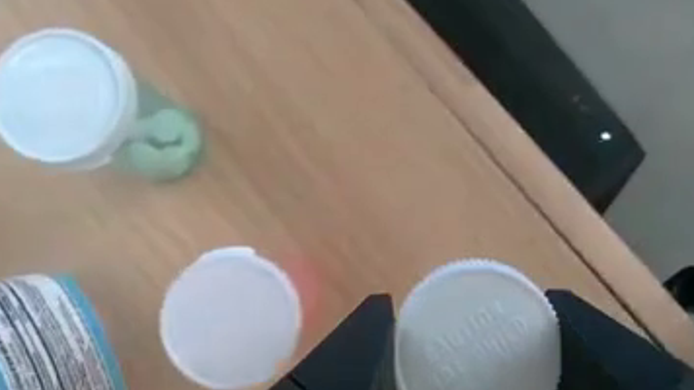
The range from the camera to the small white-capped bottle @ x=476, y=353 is 9.3 centimeters.
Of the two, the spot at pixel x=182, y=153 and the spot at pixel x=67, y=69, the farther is the spot at pixel x=182, y=153.
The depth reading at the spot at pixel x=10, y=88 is 12.6 centimeters.
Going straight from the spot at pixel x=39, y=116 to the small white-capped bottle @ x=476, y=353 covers 9.3 centimeters.
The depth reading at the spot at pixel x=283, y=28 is 18.7 centimeters.
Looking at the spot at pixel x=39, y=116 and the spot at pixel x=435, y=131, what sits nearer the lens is the spot at pixel x=39, y=116.
